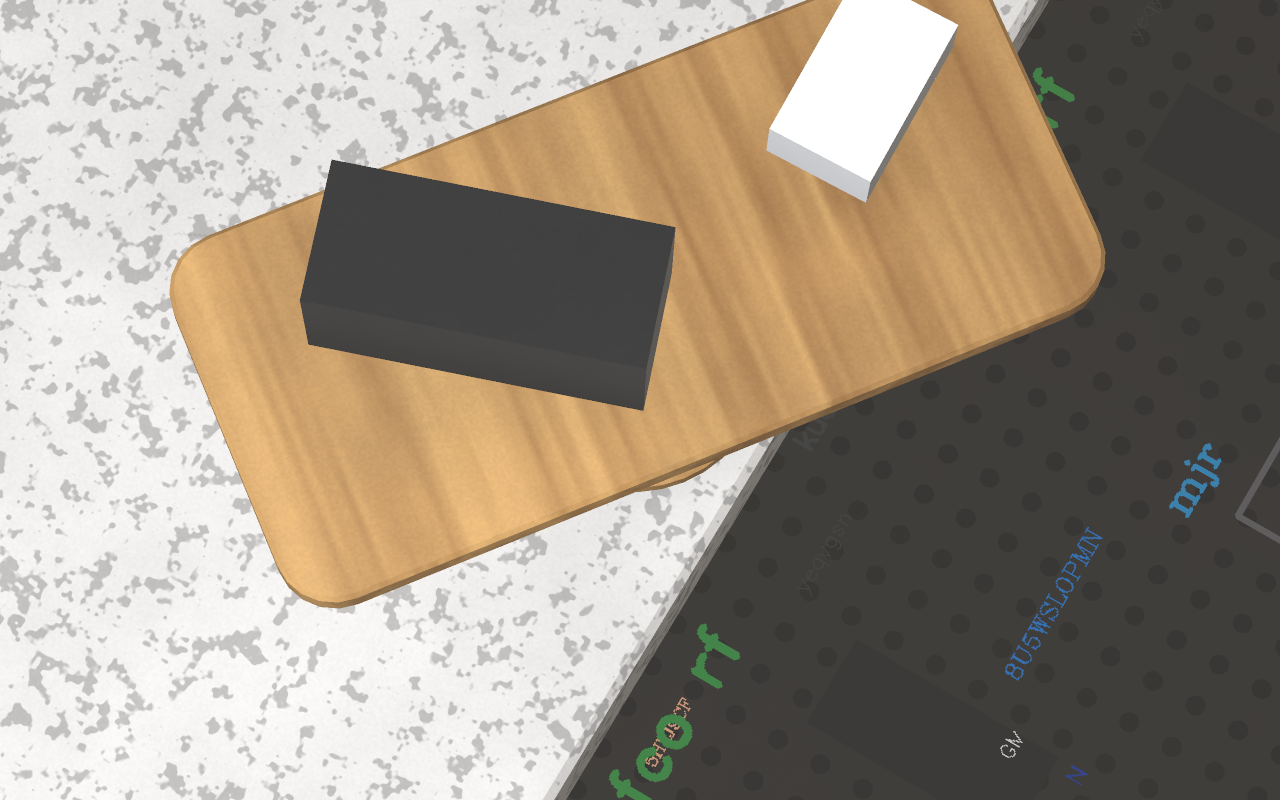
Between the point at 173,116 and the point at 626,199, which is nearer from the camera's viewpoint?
the point at 626,199

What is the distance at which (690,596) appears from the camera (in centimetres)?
186.4

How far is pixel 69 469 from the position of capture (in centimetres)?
107.0

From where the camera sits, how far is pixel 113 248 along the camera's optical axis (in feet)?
3.553

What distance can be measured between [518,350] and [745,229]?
0.065m

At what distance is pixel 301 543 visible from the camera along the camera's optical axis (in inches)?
38.85

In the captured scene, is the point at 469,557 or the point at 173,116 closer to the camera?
the point at 469,557

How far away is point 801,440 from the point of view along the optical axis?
6.169 ft

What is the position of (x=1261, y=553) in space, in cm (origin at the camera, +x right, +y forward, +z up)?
(24.2, 187.2, -6.0)

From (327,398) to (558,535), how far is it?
92mm

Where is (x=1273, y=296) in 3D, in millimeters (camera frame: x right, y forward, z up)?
(250, 1898, 41)

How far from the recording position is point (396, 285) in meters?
0.965

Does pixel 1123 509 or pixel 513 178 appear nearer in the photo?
pixel 513 178

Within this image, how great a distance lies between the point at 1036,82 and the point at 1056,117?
0.054ft

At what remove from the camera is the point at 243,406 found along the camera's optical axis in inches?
39.12

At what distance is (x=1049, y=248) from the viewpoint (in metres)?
1.005

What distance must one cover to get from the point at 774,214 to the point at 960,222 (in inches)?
1.53
